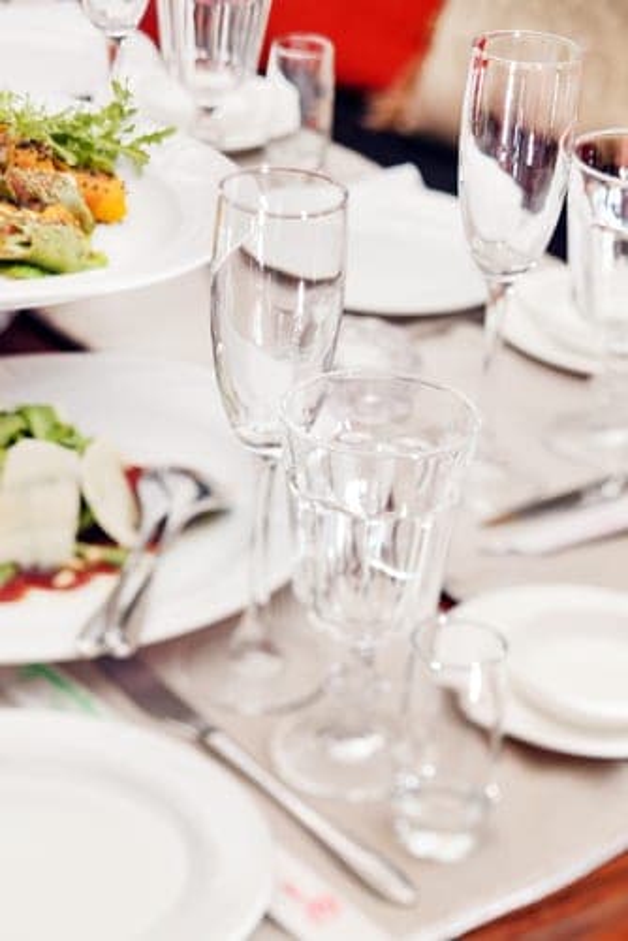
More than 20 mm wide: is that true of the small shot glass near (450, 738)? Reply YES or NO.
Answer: YES
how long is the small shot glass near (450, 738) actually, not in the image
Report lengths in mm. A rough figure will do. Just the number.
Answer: 88
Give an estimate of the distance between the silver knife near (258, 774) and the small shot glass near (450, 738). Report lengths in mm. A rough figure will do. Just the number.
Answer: 72
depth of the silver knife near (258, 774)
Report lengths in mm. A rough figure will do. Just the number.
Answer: 971
